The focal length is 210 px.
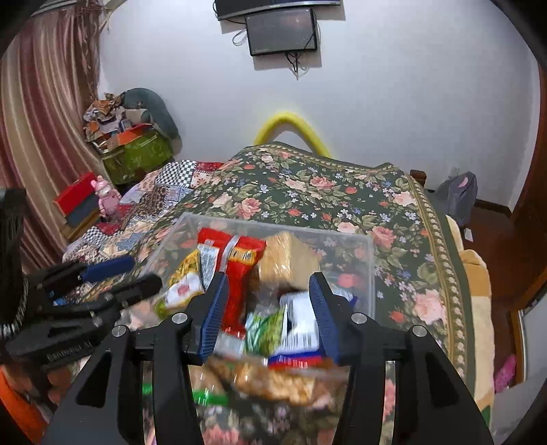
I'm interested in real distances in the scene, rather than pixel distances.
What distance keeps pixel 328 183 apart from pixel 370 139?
0.955 m

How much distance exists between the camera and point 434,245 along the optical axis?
0.290 m

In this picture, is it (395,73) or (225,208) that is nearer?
(225,208)

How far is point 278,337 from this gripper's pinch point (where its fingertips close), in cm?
9.2

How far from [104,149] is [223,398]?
5.974 ft

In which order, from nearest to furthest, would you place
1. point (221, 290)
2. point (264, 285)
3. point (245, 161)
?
1. point (221, 290)
2. point (264, 285)
3. point (245, 161)

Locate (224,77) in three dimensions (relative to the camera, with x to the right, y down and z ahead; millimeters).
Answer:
(-284, -1001, 1136)

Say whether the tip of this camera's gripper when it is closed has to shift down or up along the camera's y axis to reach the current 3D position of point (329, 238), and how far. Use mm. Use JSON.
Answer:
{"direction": "up", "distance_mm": 23}

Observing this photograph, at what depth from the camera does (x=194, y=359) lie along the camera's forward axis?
63mm

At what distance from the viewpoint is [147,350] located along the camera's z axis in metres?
0.061

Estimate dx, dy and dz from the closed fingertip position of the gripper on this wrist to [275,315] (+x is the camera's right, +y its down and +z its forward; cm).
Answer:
(0.8, 5.7, 8.1)

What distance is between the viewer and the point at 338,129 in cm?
120.4

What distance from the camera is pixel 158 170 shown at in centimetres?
101.1

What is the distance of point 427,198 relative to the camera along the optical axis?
1.275ft

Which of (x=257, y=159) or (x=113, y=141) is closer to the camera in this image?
(x=257, y=159)

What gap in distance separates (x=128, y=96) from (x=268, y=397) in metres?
1.943

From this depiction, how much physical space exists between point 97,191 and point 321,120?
134.5cm

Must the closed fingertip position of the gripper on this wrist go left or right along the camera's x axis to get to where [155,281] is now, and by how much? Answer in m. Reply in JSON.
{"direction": "left", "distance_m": 0.086}

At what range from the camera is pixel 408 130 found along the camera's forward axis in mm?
1036

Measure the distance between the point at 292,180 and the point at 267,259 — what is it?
1.074 feet

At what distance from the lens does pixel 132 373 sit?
0.051 meters

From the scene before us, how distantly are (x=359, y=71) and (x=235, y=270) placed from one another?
130.9cm

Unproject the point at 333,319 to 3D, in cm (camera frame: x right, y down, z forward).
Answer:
(2.7, 3.8, 7.9)

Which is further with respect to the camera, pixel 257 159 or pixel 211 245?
pixel 257 159

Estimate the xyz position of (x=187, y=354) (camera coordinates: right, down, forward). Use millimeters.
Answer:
(-29, 46, 63)

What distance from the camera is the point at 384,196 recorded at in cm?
43.6

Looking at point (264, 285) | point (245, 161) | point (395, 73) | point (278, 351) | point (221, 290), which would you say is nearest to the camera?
point (221, 290)
